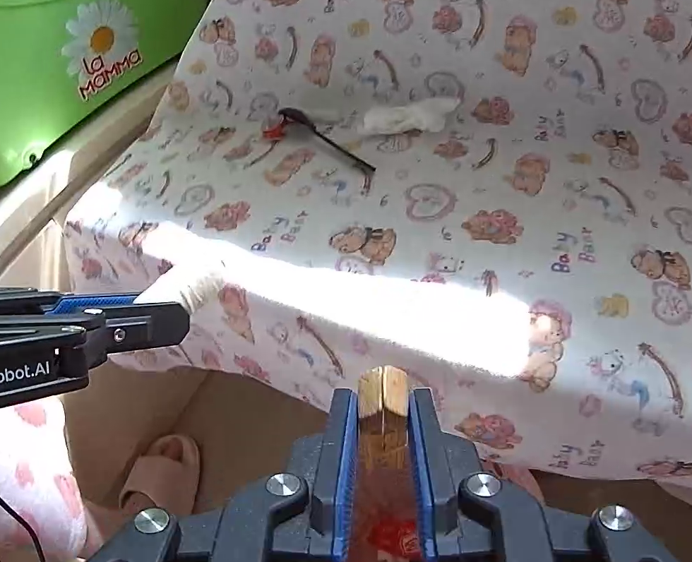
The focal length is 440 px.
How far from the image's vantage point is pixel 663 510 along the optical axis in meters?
0.408

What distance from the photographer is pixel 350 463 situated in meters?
0.091

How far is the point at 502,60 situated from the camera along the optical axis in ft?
0.949

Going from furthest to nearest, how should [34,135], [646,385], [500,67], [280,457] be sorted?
[280,457] → [34,135] → [500,67] → [646,385]

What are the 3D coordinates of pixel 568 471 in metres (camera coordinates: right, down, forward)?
(0.114, 0.100, 0.188)

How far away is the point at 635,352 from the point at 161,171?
370 mm

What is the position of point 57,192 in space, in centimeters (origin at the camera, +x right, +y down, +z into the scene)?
(-31.4, -9.6, 38.7)

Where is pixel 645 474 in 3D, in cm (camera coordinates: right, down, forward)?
(14.7, 9.7, 16.2)

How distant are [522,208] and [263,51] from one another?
0.917ft

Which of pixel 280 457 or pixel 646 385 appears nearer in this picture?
pixel 646 385

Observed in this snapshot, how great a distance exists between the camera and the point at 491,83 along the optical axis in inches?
11.93

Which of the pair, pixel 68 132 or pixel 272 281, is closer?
pixel 272 281

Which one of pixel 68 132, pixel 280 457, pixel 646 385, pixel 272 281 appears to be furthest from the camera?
pixel 280 457

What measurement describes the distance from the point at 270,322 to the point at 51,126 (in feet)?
1.314

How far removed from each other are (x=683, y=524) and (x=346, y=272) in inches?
23.04

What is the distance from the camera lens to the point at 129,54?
1.478ft

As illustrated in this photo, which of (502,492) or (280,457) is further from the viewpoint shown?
(280,457)

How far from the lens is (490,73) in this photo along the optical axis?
0.299m

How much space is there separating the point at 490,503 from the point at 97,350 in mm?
125

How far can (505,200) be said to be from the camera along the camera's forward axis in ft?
0.800

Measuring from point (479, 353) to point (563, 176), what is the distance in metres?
0.148

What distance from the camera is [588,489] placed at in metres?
0.464

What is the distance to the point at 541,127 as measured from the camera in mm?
293
